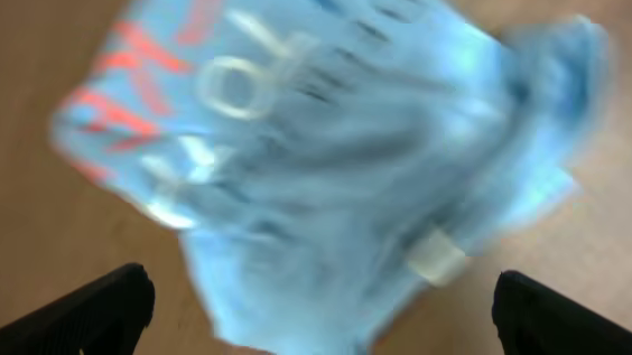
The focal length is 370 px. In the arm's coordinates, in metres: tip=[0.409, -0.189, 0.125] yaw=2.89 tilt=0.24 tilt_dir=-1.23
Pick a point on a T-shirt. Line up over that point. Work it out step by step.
T-shirt: pixel (333, 143)
Going straight down, the gripper lands at: (349, 161)
Error right in the image ≈ -0.010 m
Error up in the image ≈ 0.010 m
Image right, in the arm's axes = (cos(yaw), sin(yaw)) = (cos(2.89), sin(2.89)) = (-0.969, 0.249)
Image up, in the arm's axes = (-sin(yaw), cos(yaw)) = (-0.249, -0.969)
Move = error right · image right + error up · image up = -0.010 · (-0.969, 0.249) + 0.010 · (-0.249, -0.969) = (0.007, -0.012) m
New position = tip + move = (0.409, -0.189) + (0.007, -0.012) = (0.416, -0.201) m
Distance to move = √(0.007² + (-0.012)²) = 0.014 m
Lined up to begin with (within 0.02 m)? 0.014 < 0.02, so yes
